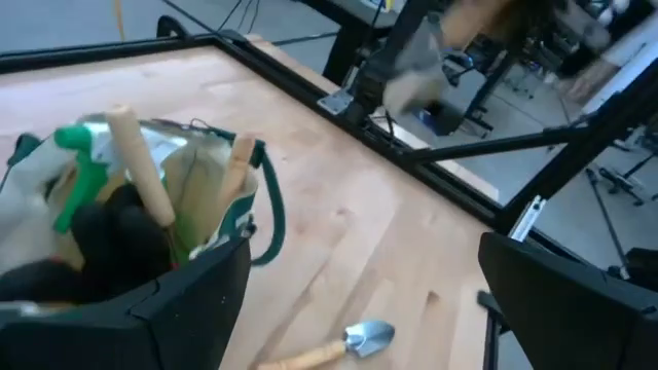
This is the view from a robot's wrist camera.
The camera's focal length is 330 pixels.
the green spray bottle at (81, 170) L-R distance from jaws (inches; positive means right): -6.6
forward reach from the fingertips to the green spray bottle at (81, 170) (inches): 4.0
